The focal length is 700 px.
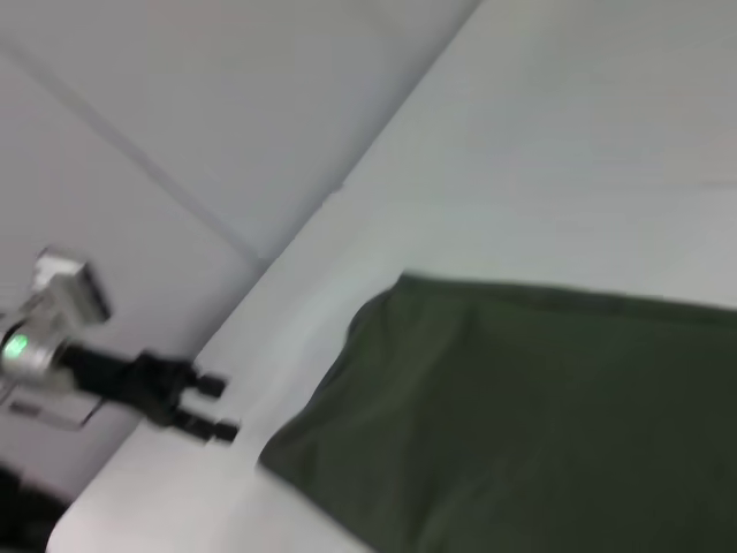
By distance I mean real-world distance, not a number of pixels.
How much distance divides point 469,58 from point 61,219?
575mm

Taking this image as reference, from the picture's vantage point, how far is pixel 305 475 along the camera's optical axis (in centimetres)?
58.2

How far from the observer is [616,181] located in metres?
0.57

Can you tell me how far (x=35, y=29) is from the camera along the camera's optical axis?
79.4 centimetres

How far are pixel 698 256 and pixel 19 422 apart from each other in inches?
31.66

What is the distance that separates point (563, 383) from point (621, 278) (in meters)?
0.09

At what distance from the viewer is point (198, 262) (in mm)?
950

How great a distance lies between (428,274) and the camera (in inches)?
26.33

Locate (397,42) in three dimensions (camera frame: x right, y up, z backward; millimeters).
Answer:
(33, 350, -1036)

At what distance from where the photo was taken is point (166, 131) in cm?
89.2

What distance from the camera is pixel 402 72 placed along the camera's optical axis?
1.05 metres

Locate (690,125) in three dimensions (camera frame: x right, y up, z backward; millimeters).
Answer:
(248, 121, -555)

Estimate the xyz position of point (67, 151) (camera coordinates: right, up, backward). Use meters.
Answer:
(-0.366, 0.151, -0.837)

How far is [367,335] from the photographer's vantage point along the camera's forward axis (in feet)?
2.14

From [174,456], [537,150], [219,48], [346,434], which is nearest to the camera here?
[346,434]

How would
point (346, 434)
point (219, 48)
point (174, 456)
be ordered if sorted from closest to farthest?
point (346, 434) → point (174, 456) → point (219, 48)

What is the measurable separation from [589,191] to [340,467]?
0.30 metres

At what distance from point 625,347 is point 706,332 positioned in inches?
1.95

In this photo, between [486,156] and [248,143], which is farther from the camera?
[248,143]

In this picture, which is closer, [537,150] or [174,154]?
[537,150]

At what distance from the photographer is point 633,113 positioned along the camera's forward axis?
618 millimetres

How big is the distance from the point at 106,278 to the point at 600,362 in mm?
658
